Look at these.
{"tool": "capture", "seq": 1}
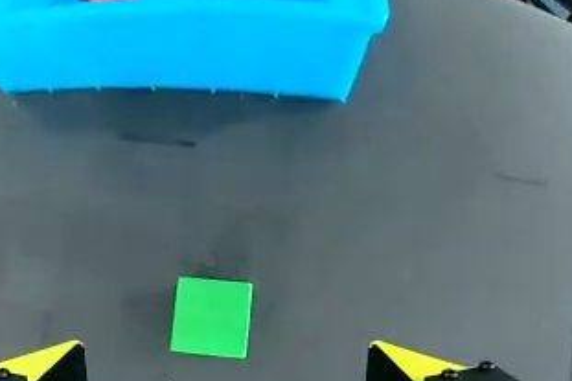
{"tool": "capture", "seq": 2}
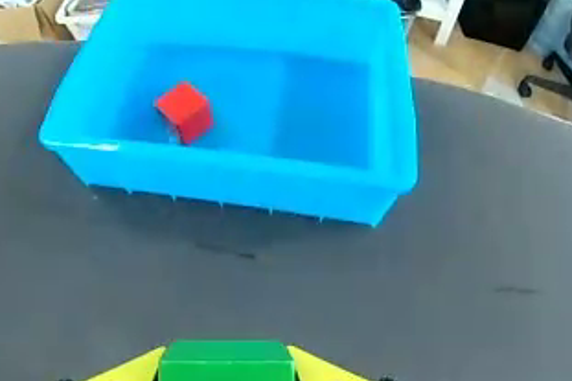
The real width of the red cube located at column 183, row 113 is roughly 3cm.
